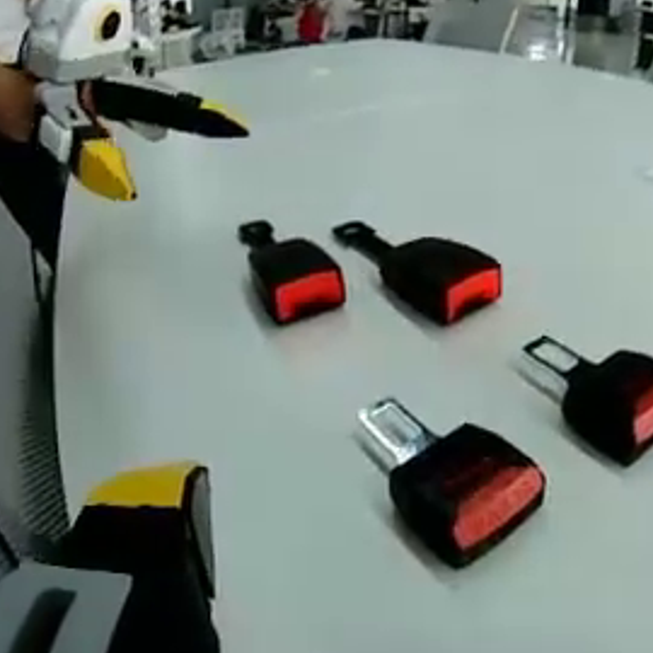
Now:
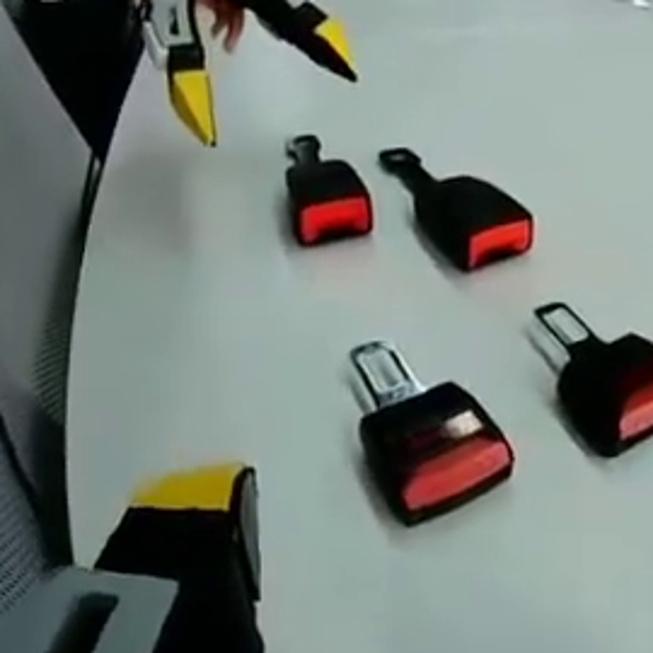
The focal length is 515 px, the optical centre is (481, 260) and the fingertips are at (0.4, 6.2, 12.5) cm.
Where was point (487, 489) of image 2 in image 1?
[526, 516]
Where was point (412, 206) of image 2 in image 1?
[377, 273]
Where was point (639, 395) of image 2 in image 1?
[642, 403]
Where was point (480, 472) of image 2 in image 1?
[518, 501]
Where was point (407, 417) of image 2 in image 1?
[434, 462]
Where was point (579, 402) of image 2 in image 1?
[586, 422]
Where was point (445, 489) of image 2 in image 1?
[490, 524]
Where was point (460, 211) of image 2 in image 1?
[429, 270]
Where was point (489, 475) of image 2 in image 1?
[527, 502]
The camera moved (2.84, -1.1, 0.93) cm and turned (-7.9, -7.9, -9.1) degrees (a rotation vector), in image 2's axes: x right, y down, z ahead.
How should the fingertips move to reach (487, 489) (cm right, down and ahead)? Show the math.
In image 1: (526, 516)
Lens distortion: noticeable, but triangulation still works here
Without the rotation = (526, 516) rotated by (7.9, 7.9, 9.1) degrees = (560, 445)
Shift in x = 560 - 487 = 73 px
Pixels from centre = 560 - 481 = 79 px
Depth = (focal length × move right - pixels from centre × move ahead) / shift = (515 × 2.84 - 79 × 0.93) / 73 = (1462.6 - 73.47) / 73 = 1389.13 / 73 = 19.0 cm
Right of the camera ≈ 0.2 cm
Down from the camera ≈ 9.1 cm
From the fingertips = (right, down, depth) - fingertips = (0.2, 9.1, 19.0) - (0.4, 6.2, 12.5) = (-0.2, 2.9, 6.5) cm
Is that point where the fingertips would close? no
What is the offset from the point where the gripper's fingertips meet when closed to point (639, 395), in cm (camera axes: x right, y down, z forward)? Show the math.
In image 1: (642, 403)
Lens distortion: noticeable, but triangulation still works here
Without the rotation = (642, 403) rotated by (7.9, 7.9, 9.1) degrees = (697, 364)
Shift in x = 697 - 639 = 58 px
Pixels from centre = 697 - 481 = 216 px
Depth = (focal length × move right - pixels from centre × move ahead) / shift = (515 × 2.84 - 216 × 0.93) / 58 = (1462.6 - 200.88) / 58 = 1261.72 / 58 = 21.8 cm
Right of the camera ≈ 7.0 cm
Down from the camera ≈ 6.1 cm
From the fingertips = (right, down, depth) - fingertips = (7.0, 6.1, 21.8) - (0.4, 6.2, 12.5) = (6.6, -0.1, 9.3) cm
Is that point where the fingertips would close? no
